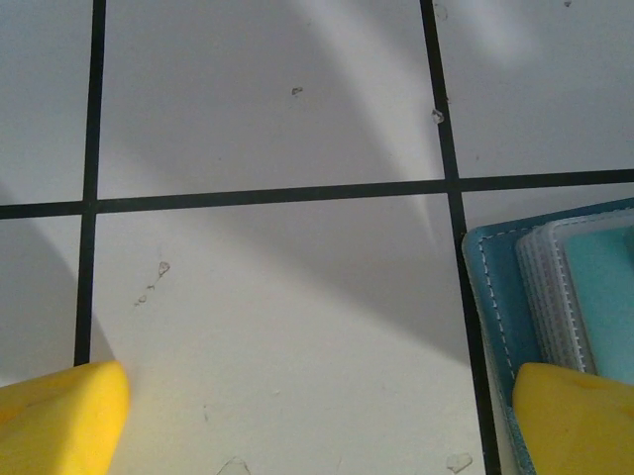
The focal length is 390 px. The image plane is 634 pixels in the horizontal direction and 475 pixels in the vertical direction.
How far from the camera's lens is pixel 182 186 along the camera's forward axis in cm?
10.7

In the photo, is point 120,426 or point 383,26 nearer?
point 120,426

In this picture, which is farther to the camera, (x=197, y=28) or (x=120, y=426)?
(x=197, y=28)

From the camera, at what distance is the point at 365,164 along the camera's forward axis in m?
0.11

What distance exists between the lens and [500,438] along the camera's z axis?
0.10 meters

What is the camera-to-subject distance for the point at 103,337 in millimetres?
99

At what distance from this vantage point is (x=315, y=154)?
0.359 ft

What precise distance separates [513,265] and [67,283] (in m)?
0.12

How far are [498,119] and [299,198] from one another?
62 millimetres

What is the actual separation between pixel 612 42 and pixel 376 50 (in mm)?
72

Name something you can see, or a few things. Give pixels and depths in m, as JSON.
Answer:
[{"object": "card holder", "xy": [495, 297], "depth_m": 0.099}]

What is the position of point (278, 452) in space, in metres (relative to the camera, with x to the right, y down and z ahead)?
(-0.009, 0.052, 0.094)

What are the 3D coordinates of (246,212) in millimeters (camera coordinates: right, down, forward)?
(-19, -7, 106)

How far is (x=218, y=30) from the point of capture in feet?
0.38

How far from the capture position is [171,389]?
9.7 centimetres

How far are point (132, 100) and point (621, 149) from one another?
0.14 metres

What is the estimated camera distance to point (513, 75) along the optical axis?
11.5 centimetres
